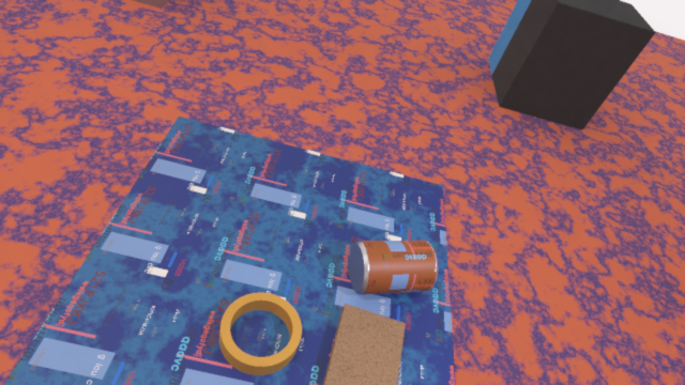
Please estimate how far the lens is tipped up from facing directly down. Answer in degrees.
47°
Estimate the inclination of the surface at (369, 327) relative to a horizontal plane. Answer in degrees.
0°
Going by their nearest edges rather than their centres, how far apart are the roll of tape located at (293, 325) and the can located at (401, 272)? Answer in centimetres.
9.3 centimeters
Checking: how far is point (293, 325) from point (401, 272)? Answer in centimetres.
16.1 centimeters
